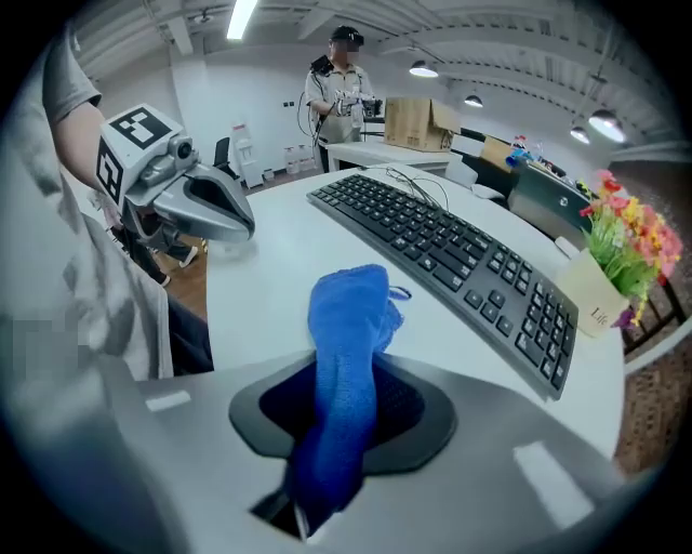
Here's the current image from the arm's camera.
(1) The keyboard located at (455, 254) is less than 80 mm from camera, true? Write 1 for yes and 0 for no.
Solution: 0
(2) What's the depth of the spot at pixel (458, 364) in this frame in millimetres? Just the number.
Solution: 108
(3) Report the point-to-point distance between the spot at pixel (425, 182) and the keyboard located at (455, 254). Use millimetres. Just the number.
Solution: 317
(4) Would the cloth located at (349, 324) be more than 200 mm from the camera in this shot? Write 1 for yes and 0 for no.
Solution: 0
